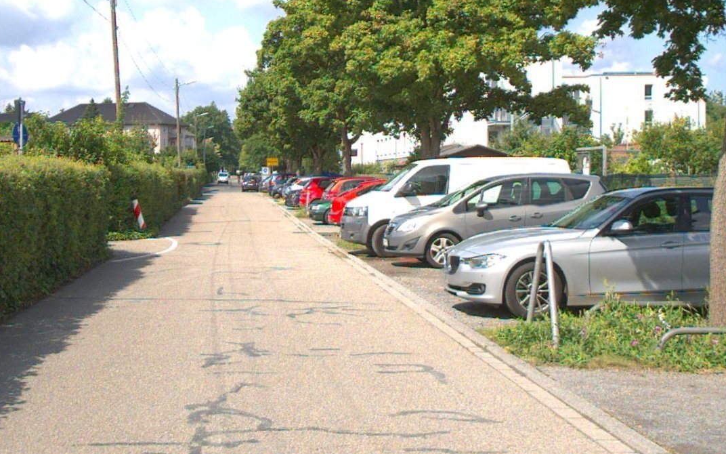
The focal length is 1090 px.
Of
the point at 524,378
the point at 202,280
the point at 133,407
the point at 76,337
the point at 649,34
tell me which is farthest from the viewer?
the point at 202,280

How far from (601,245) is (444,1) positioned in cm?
1088

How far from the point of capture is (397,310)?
1318 cm

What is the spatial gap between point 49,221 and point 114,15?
69.2 ft

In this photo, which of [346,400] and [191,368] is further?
[191,368]

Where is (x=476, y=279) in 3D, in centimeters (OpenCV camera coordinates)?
(127, 56, 1258)

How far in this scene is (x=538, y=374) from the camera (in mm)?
8879

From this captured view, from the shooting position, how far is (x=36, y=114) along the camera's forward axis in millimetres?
26132

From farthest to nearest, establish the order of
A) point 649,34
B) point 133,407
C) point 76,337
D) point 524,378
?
point 649,34 > point 76,337 > point 524,378 > point 133,407

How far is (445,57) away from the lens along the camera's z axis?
22.3 meters

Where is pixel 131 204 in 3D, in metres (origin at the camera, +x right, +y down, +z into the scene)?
(-6.00, -0.53, 28.02)

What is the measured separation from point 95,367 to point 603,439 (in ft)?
13.7

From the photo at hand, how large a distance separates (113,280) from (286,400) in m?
9.09

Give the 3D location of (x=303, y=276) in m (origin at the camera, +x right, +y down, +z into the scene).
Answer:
(-0.96, 0.75, 17.44)

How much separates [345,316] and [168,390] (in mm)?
4756

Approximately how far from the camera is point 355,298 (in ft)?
47.1

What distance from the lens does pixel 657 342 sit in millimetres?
9828

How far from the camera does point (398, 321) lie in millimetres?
12104

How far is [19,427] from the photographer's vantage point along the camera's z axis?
6606 mm

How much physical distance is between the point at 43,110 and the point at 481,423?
21222 mm

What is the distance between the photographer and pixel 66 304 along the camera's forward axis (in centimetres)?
1312

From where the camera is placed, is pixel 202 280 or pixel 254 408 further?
pixel 202 280

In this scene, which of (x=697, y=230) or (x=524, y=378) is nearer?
(x=524, y=378)
